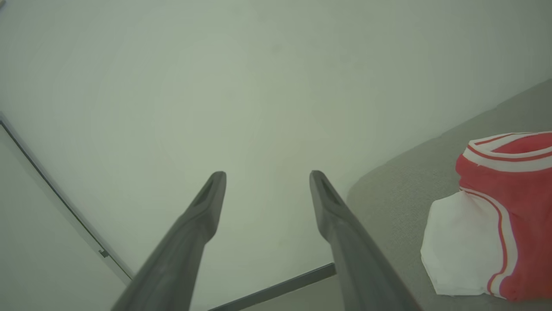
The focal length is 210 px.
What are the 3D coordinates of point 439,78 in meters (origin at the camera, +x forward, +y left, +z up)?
(0.491, -0.393, 0.228)

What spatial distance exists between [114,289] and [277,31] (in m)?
0.992

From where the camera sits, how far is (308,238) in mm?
687

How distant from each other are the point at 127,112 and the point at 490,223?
80.9cm

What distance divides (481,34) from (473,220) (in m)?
0.481

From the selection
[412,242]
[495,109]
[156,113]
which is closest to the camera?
[412,242]

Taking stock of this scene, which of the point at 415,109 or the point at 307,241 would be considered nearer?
the point at 415,109

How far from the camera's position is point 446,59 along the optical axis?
47.3 cm

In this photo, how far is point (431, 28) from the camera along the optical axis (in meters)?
0.453

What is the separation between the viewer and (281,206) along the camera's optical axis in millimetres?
657

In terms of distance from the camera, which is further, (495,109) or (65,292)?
(65,292)

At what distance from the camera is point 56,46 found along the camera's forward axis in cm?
53.8

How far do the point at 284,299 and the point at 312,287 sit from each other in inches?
4.55

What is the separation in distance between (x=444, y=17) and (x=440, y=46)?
2.39 inches

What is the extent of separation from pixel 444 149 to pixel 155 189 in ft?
2.569

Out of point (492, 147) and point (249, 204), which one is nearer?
point (492, 147)

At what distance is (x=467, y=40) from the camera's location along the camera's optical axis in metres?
0.452

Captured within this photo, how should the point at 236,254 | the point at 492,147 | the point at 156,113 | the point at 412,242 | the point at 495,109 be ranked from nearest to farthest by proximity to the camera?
the point at 492,147, the point at 412,242, the point at 495,109, the point at 156,113, the point at 236,254

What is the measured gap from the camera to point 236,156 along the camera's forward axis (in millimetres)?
613

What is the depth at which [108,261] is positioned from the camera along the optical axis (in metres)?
0.750

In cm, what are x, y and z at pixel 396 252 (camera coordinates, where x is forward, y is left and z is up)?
(29.6, -17.0, -11.5)

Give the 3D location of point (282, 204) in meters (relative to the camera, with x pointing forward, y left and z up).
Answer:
(0.655, -0.014, -0.101)

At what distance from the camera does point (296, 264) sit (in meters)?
0.728
